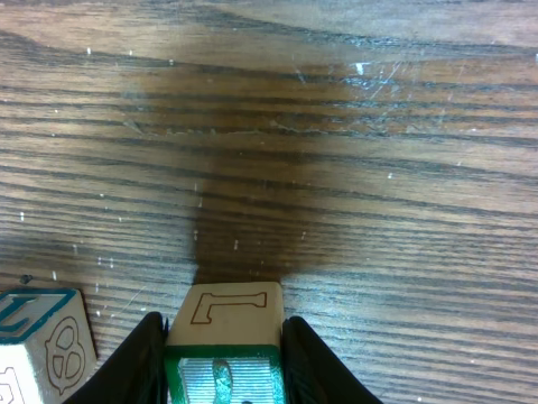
<question>How far must the arm move sideways so the gripper is aligned with the teal-lettered block located at (5, 327)? No need to be exact. Write numbers in words.</question>
<answer>sixty-eight millimetres to the left</answer>
<question>move needed by the fingertips to reach the outlined letter located at (229, 305), gripper frame
No need to be exact. Write numbers in words.</question>
<answer>two millimetres to the left, three millimetres up and eight millimetres forward</answer>
<question>I need the approach-axis distance from the fingertips to the teal-lettered block located at (5, 327). No need to be exact. Write numbers in words.</question>
<answer>nine millimetres</answer>
